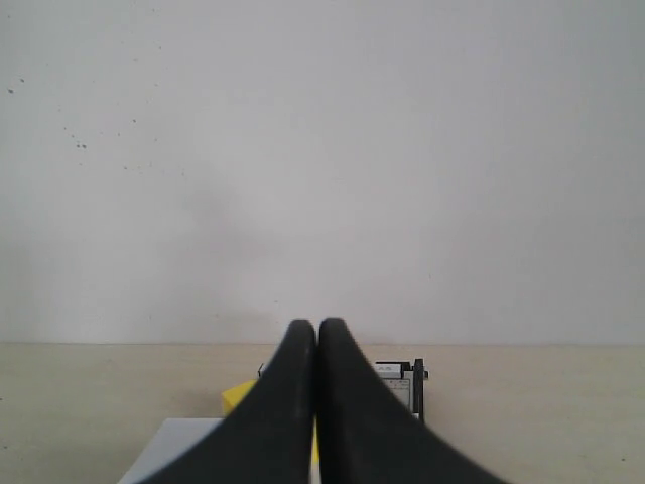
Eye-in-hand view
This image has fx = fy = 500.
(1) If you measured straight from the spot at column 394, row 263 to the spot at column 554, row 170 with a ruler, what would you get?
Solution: About 23.2 cm apart.
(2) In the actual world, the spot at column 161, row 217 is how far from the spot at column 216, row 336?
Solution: Around 20.1 cm, point to point.
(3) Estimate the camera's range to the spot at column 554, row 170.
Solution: Its depth is about 61.7 cm.
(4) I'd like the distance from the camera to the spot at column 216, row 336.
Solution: Roughly 77.2 cm from the viewpoint.
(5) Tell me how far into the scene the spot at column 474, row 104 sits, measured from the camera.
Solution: Looks like 61.9 cm.
